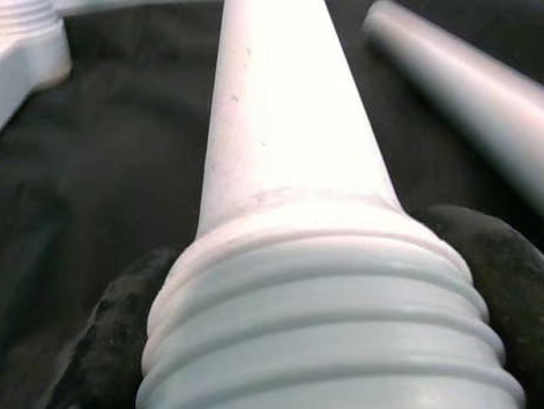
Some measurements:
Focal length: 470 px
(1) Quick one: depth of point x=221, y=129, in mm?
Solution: 91 mm
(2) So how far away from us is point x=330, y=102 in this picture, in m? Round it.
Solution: 0.09 m
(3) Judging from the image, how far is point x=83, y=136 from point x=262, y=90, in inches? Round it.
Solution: 8 in
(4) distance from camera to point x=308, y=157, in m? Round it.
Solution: 0.07 m
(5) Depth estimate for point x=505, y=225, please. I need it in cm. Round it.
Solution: 7 cm
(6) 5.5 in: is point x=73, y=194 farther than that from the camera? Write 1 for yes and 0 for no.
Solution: 1
